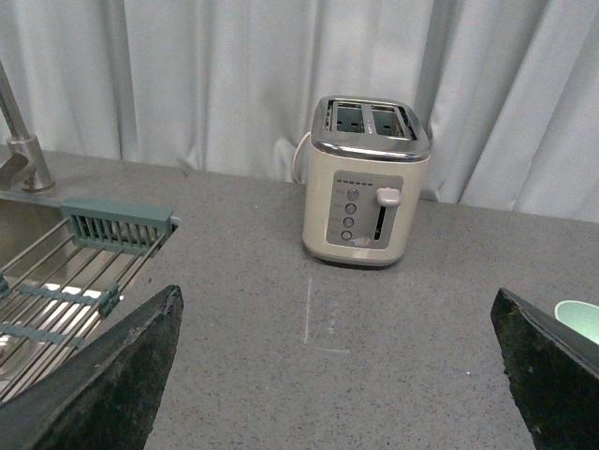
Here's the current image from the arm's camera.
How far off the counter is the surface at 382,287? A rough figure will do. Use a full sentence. Relative to the counter, the height of the surface at 382,287 is 0 centimetres.
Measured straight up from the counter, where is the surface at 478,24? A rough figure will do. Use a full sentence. The surface at 478,24 is 31 centimetres above the counter.
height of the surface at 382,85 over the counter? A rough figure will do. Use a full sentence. Relative to the counter, the height of the surface at 382,85 is 21 centimetres.
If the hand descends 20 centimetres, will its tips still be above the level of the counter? Yes
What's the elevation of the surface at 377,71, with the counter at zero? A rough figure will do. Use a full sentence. Measured up from the counter, the surface at 377,71 is at 23 centimetres.
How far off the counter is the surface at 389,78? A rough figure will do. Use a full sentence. Measured up from the counter, the surface at 389,78 is at 22 centimetres.
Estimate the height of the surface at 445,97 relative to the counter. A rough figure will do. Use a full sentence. Relative to the counter, the height of the surface at 445,97 is 20 centimetres.
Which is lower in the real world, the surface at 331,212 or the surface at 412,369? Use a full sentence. Of the surface at 331,212 and the surface at 412,369, the surface at 412,369 is lower.
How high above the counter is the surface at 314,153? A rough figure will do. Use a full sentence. The surface at 314,153 is 17 centimetres above the counter.
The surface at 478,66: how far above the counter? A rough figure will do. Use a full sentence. Relative to the counter, the height of the surface at 478,66 is 25 centimetres.
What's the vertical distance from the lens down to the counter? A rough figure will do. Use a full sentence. The camera is 34 centimetres above the counter.
